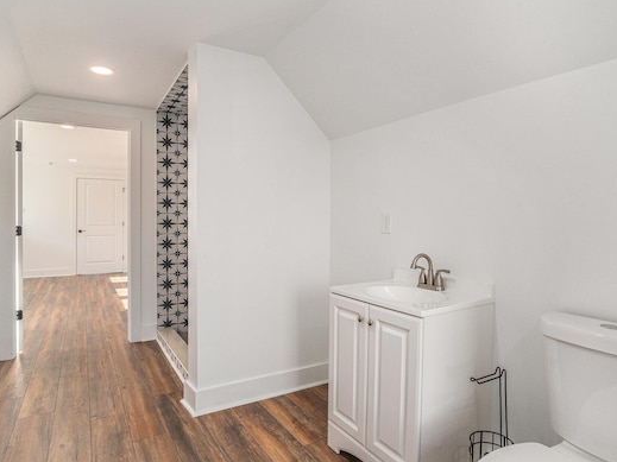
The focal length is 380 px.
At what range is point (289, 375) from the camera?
103 inches

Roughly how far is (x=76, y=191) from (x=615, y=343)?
859cm

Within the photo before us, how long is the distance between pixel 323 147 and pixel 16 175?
259 cm

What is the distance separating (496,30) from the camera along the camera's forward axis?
1.46 metres

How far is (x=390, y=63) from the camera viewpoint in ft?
6.28

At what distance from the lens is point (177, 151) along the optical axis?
151 inches

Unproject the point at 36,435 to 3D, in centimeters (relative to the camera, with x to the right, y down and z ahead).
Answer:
(-146, 110, 210)

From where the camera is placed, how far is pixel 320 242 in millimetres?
2785

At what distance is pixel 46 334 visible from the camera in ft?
12.7

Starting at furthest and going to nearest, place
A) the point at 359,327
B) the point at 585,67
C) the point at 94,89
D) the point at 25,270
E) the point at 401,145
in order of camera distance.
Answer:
the point at 25,270 → the point at 94,89 → the point at 401,145 → the point at 359,327 → the point at 585,67

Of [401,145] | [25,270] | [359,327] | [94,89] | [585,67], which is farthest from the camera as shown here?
[25,270]

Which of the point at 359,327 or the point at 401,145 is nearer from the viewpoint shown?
the point at 359,327

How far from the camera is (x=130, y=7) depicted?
189 cm

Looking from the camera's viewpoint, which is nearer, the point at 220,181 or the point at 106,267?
the point at 220,181

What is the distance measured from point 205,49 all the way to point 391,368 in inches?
80.3

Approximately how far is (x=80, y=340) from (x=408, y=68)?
146 inches

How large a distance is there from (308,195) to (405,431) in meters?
1.63

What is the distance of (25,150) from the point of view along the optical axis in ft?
20.9

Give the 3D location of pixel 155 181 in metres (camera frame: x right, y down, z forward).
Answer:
(-1.48, -0.48, 3.70)

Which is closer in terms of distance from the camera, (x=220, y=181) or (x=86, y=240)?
(x=220, y=181)

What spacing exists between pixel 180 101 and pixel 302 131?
138 cm

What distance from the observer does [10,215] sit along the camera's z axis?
3.18 metres

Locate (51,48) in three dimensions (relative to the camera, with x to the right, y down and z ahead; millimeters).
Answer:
(-1582, -1130, 2357)
